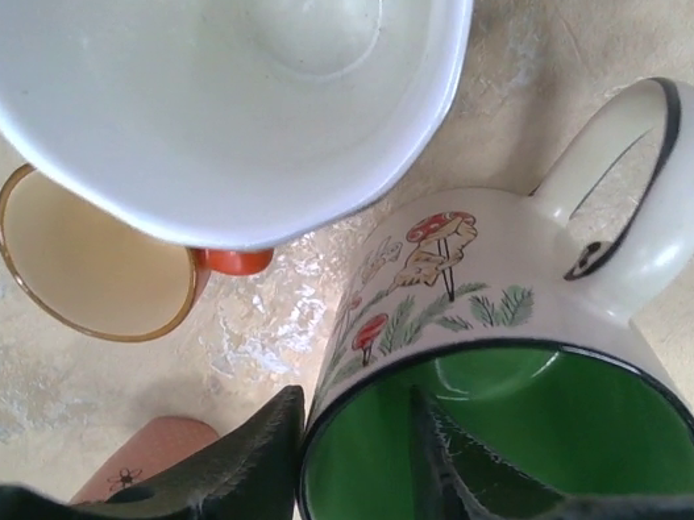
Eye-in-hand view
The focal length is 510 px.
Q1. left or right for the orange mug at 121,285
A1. left

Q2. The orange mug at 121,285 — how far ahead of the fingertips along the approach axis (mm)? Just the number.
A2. 38

